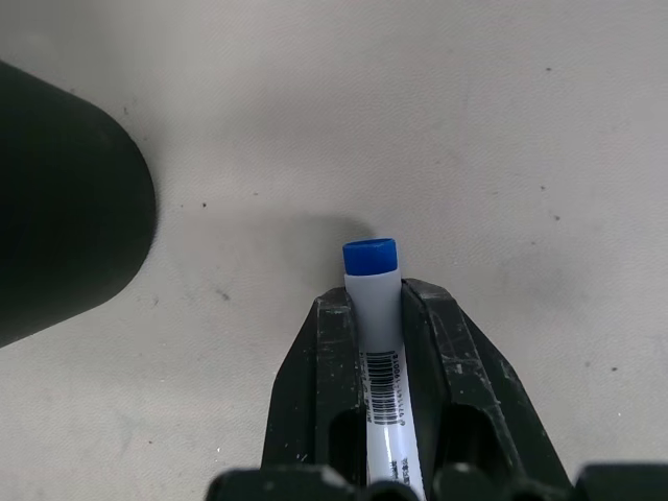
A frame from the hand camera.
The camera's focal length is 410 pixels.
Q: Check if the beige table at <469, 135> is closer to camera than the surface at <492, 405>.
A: no
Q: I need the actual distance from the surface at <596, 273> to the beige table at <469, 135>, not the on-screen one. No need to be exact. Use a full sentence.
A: The distance separating the surface at <596, 273> and the beige table at <469, 135> is roughly 5 cm.
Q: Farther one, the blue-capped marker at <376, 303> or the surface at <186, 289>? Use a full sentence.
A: Checking the blue-capped marker at <376, 303> against the surface at <186, 289>, the farther from the camera turns out to be the surface at <186, 289>.
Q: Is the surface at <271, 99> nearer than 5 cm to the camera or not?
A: no
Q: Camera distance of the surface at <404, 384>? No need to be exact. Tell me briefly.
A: The surface at <404, 384> sits 10 cm from the camera.
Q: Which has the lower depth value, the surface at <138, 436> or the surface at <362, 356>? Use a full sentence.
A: Of the surface at <138, 436> and the surface at <362, 356>, the camera is closer to the surface at <362, 356>.
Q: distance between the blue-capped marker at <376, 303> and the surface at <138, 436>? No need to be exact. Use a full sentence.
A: distance from the blue-capped marker at <376, 303> to the surface at <138, 436> is roughly 10 cm
